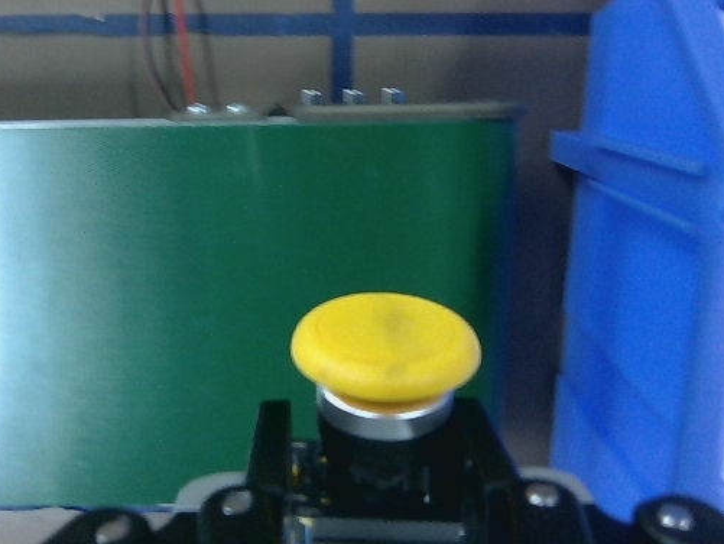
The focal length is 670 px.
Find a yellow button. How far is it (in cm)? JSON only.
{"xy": [376, 347], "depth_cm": 14.2}
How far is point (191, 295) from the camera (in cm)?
25.1
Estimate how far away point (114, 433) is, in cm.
25.9
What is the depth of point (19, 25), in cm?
30.0
